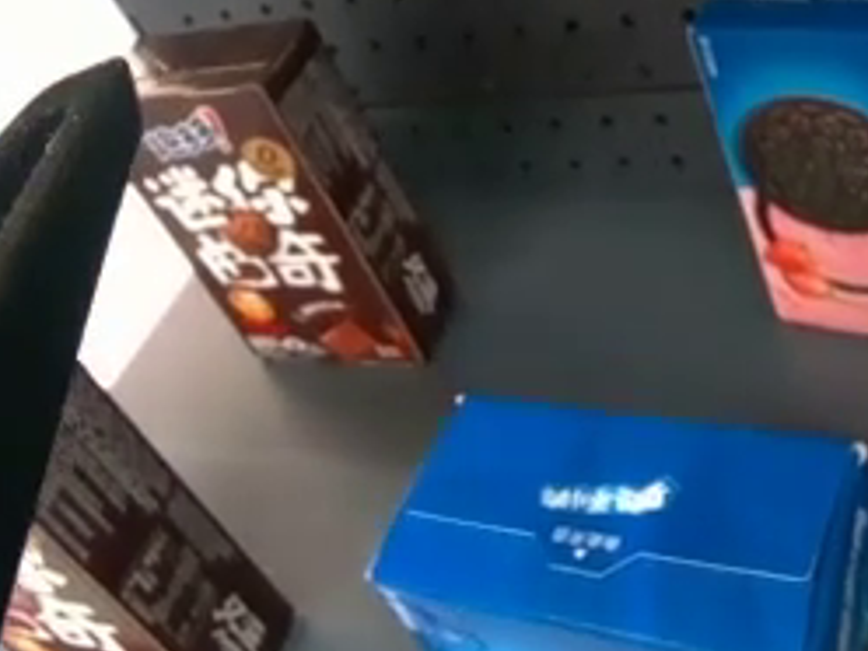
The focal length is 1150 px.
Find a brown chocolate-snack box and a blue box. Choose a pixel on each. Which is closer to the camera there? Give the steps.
Brown chocolate-snack box: at (264, 180), depth ≈ 43.5 cm
Blue box: at (638, 568), depth ≈ 22.1 cm
Comparison: 22.1 < 43.5
Closer: blue box
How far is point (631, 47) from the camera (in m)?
0.461
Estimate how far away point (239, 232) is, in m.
0.466
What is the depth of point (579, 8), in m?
0.458
